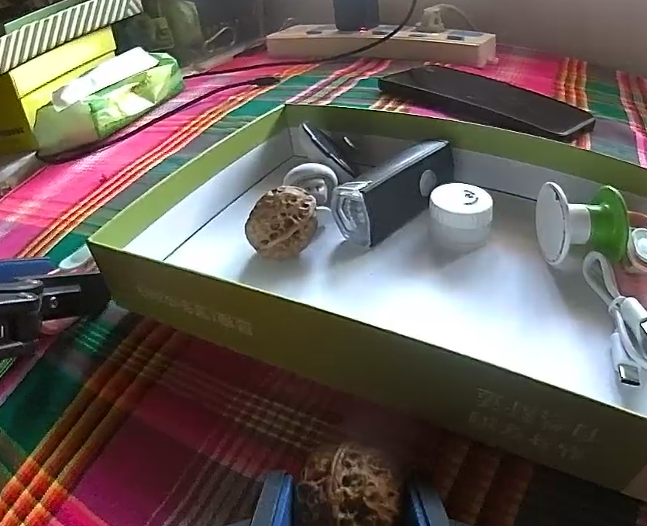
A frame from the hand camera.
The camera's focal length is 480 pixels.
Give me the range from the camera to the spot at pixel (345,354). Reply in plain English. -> The camera is separated from the spot at pixel (345,354) by 12.9 cm.
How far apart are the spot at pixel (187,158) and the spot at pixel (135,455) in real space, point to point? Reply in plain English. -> The 3D distance between the spot at pixel (187,158) and the spot at pixel (135,455) comes to 22.7 cm.
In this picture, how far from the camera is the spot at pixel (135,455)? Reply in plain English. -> The spot at pixel (135,455) lies at roughly 13.8 cm from the camera.
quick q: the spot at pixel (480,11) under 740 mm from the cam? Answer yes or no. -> yes
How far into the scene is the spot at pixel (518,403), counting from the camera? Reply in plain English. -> From the lens, the spot at pixel (518,403) is about 10.5 cm away.
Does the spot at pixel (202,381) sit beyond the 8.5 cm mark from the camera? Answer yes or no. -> yes
